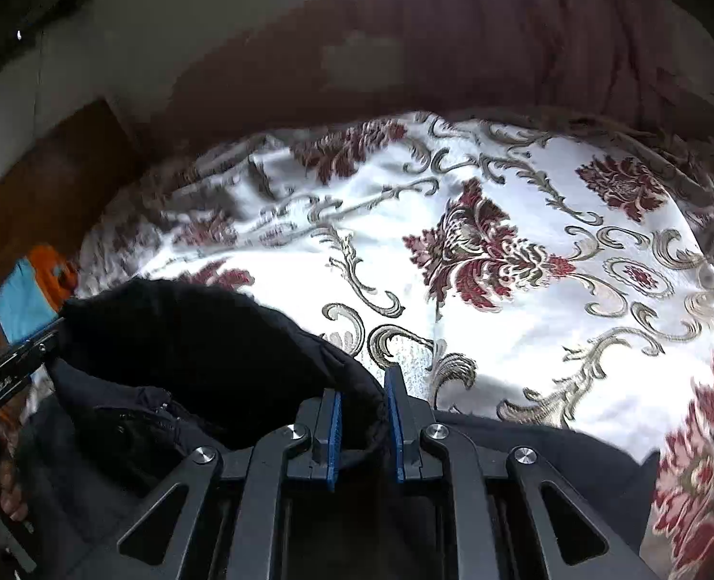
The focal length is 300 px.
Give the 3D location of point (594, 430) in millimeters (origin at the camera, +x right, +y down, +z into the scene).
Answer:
(123, 71, 101)

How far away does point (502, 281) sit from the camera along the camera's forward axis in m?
0.204

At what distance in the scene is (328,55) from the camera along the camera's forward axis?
0.534 meters

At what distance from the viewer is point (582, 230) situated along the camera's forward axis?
0.714 ft

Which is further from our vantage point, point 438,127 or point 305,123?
point 305,123

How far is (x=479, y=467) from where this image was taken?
59 mm

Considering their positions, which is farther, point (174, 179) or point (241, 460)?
point (174, 179)

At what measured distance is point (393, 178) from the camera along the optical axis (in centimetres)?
32.5

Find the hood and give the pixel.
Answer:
[190, 342]

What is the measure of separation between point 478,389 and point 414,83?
646 millimetres

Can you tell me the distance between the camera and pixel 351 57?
52.7 centimetres

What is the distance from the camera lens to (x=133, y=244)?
58.3 centimetres

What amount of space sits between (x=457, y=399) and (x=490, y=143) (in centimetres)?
30.0

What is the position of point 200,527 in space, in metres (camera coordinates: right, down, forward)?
(-0.033, 0.049, 0.040)

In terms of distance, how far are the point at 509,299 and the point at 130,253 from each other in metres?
0.768

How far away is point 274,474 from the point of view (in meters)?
0.059

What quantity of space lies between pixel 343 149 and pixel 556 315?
0.357m

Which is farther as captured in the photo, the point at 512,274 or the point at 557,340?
the point at 512,274
